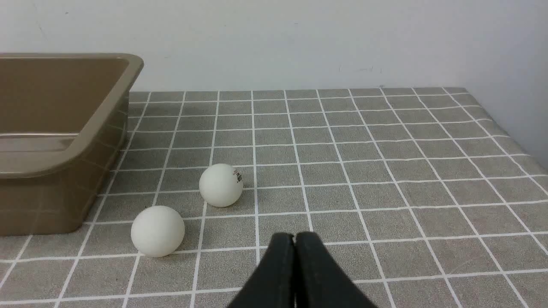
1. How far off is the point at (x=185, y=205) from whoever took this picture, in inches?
The depth is 14.9 inches.
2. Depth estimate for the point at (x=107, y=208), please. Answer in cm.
It's roughly 37.2 centimetres from the lens.
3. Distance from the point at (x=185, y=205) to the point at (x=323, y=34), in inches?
Estimated: 12.5 inches.
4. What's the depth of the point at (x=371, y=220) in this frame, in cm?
36.7 centimetres from the camera.
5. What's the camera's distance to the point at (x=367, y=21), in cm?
Its depth is about 54.3 centimetres.
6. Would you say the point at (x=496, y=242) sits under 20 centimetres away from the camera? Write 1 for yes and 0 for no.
0
